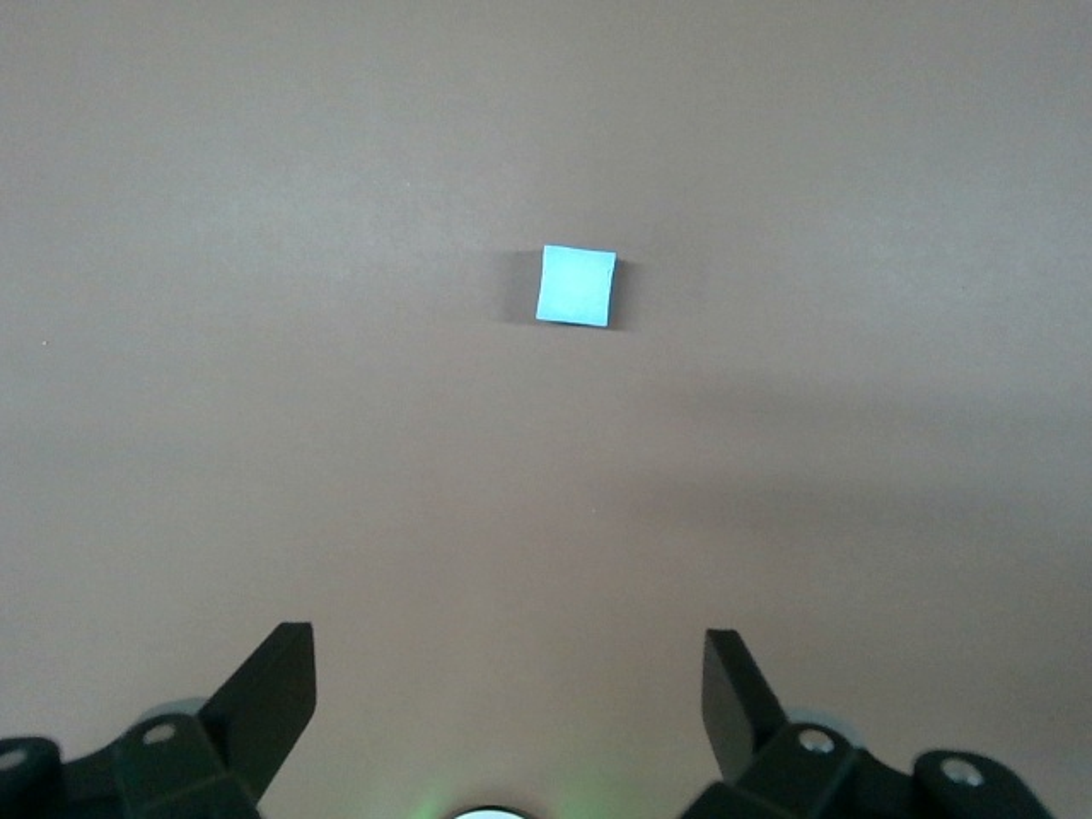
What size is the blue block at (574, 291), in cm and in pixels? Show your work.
True size ≈ 6.2 cm
Edge pixels: (571, 323), (580, 249)
Size in the image = √((580 − 571)² + (323 − 249)²) = 75 px
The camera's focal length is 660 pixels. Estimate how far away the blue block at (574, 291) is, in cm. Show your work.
Depth = focal length × true size / size in the image = 660 × 6.2 / 75 = 54.6 cm
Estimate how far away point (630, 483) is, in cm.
64.1
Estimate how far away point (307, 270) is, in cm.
61.7
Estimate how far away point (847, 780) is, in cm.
9.7
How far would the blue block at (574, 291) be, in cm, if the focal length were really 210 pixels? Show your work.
Depth = focal length × true size / size in the image = 210 × 6.2 / 75 = 17.4 cm
